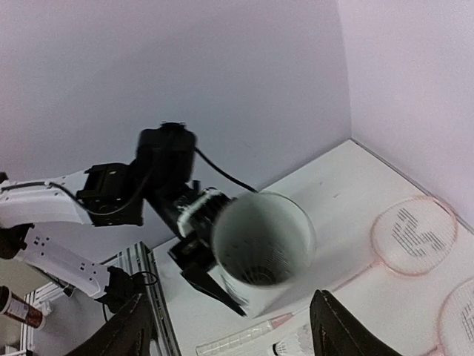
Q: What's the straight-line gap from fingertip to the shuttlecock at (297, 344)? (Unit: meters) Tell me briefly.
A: The gap is 0.429 m.
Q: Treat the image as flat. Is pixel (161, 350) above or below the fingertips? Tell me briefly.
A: Pixel (161, 350) appears below the fingertips in the image.
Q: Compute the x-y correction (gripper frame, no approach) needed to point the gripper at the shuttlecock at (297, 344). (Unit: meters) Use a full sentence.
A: Move the gripper 0.128 m to the right and 0.376 m down.
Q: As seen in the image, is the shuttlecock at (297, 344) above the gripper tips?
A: No.
